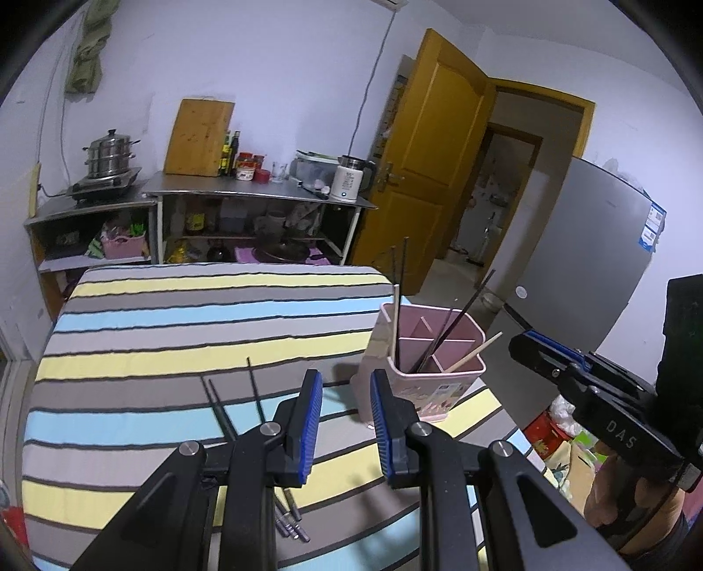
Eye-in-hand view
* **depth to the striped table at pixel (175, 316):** 0.39 m
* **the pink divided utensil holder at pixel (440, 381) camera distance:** 0.30 m
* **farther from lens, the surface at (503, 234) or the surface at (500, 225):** the surface at (500, 225)
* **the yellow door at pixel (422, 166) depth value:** 1.51 m
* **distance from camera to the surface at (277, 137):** 1.33 m
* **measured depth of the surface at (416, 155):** 1.44 m
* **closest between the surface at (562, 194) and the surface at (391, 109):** the surface at (562, 194)
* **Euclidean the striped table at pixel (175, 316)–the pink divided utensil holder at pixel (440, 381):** 0.41 m
